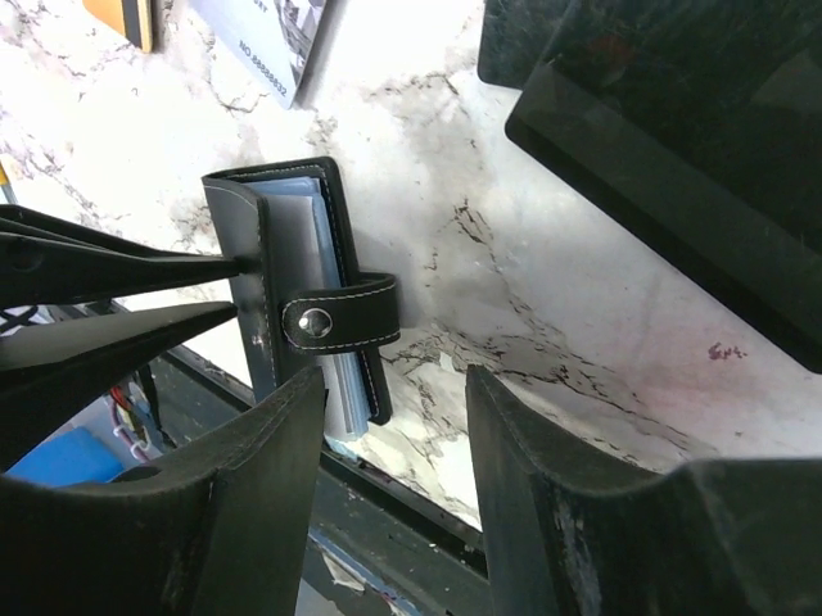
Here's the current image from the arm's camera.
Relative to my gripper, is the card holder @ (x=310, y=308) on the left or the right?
Pretty sure it's left.

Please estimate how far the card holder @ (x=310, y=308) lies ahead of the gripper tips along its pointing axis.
1.8 cm along the approach axis.

